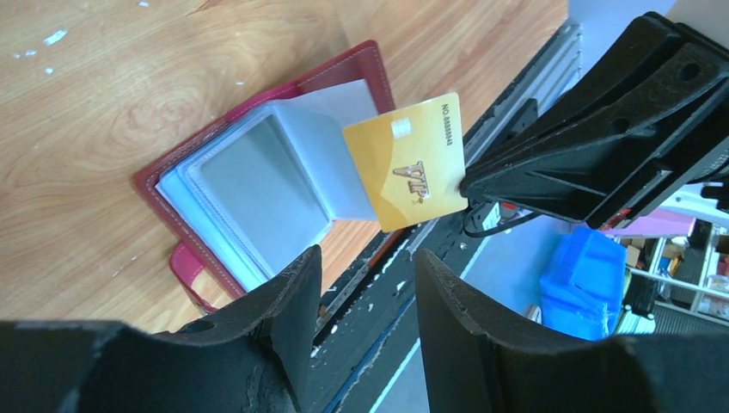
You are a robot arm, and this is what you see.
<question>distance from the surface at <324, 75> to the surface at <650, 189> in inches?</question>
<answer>about 7.4 in</answer>
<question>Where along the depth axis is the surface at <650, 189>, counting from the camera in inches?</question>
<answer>about 7.6 in</answer>
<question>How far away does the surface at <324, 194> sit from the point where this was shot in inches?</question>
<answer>about 9.7 in</answer>
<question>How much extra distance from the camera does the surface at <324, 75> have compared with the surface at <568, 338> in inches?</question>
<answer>about 5.9 in</answer>
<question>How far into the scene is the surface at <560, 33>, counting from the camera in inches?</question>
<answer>about 21.4 in</answer>
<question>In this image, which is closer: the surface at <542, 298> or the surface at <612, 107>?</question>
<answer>the surface at <612, 107></answer>
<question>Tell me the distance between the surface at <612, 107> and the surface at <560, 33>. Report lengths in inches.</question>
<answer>about 17.7 in</answer>
